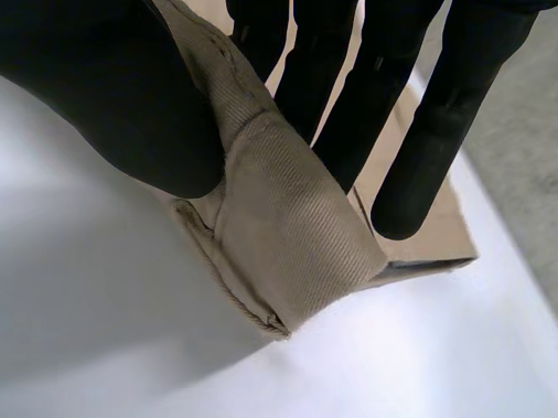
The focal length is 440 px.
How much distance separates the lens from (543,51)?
0.559m

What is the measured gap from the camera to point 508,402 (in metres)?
0.358

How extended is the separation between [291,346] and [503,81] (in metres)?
0.529

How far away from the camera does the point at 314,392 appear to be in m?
0.217

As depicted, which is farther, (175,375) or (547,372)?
(547,372)

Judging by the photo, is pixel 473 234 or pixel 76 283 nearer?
pixel 76 283

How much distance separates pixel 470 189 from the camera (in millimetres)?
570

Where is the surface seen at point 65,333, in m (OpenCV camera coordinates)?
(-0.077, 0.045, 0.152)

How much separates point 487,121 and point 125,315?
0.581 metres

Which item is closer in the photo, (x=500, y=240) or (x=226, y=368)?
(x=226, y=368)

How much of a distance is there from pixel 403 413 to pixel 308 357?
0.080 meters

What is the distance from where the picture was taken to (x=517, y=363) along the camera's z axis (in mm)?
409

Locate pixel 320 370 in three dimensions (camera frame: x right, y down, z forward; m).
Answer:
(0.022, 0.085, 0.227)

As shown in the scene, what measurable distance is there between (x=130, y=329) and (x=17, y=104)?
107 millimetres

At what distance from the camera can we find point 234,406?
183mm

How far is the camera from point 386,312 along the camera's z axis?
0.963 ft

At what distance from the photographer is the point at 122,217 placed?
0.624ft
